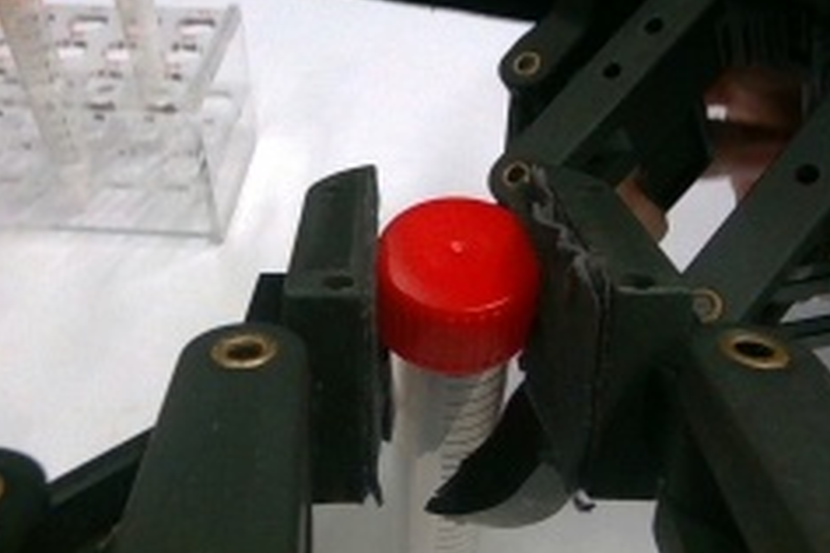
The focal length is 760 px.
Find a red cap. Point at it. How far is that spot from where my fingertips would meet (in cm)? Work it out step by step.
Where the fingertips would meet: pixel (446, 258), depth ≈ 11.4 cm
Red cap: pixel (457, 260), depth ≈ 8.3 cm
Ahead = object depth - fingertip depth = 8.3 - 11.4 = -3.1 cm
Right of the fingertips ≈ -0.1 cm
Down from the fingertips ≈ -0.2 cm
Total distance = √(ahead² + right² + down²) = √((-3.1)² + (-0.1)² + (-0.2)²) = 3.1 cm
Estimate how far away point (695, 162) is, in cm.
15.9
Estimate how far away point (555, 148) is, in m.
0.130
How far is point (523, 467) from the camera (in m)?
0.107
